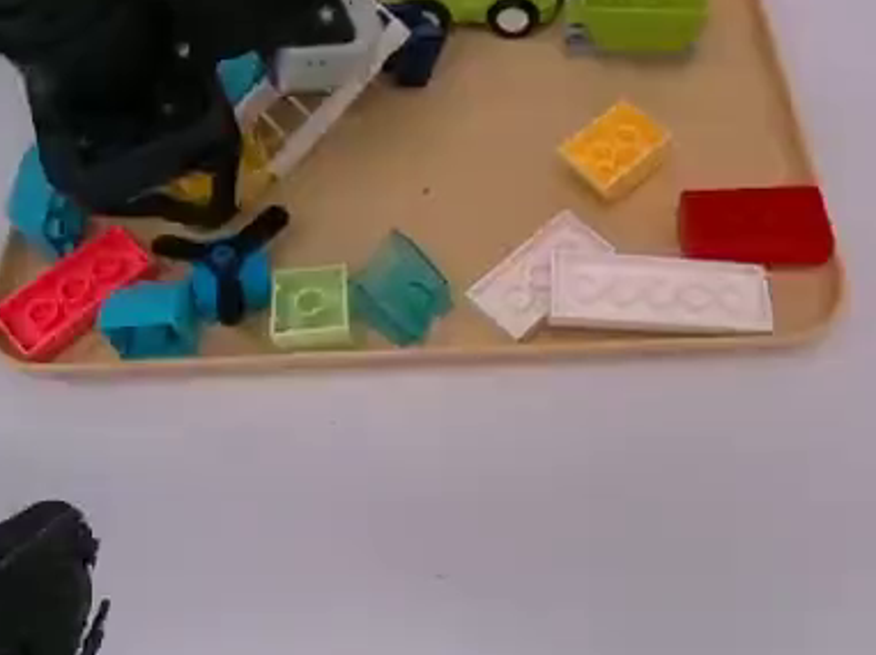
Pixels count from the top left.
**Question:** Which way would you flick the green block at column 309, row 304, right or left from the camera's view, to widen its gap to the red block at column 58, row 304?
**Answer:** right

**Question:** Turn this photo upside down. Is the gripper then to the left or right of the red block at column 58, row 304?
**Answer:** left

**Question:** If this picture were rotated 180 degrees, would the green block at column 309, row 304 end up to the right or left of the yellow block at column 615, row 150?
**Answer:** right

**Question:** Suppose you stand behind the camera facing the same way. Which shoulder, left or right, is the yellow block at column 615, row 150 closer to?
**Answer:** right

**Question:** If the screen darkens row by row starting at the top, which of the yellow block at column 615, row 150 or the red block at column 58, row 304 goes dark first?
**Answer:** the yellow block

